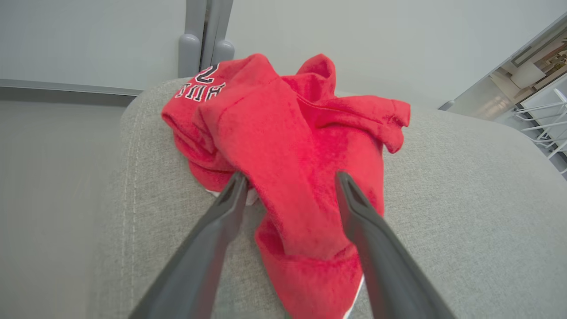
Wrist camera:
How far are the surface at 164,59 and the seat at 443,199 from each other? Report lengths in centimetres. Reply in plain English.
=> Close to 56.3 cm.
Is distance camera to the surface at 391,25 smaller than 94 cm? Yes or no?
=> yes
How much distance lies between the surface at 170,37 and the surface at 394,20, point to point? Report lengths in centimetres. Reply in plain English.
=> ~50.8 cm
how far away is the surface at 523,126 from the camera in this shot
Report lengths in centimetres. Reply in plain English.
=> Close to 223.5 cm.
